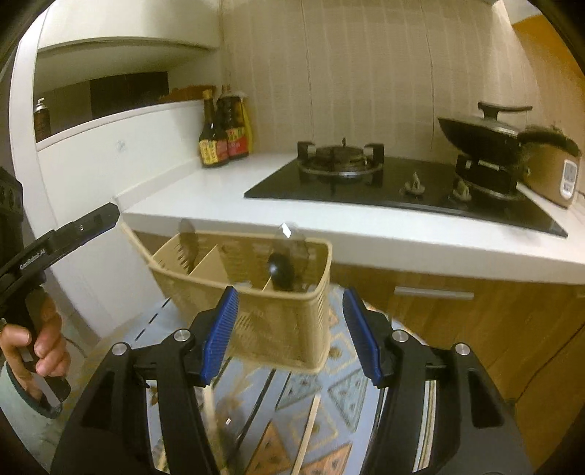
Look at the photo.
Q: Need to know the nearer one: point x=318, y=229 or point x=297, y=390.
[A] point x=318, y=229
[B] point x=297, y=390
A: [B] point x=297, y=390
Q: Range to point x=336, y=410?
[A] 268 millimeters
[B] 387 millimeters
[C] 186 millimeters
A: [C] 186 millimeters
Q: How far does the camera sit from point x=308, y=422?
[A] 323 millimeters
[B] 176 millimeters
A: [B] 176 millimeters
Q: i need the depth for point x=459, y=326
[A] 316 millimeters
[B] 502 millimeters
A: [A] 316 millimeters
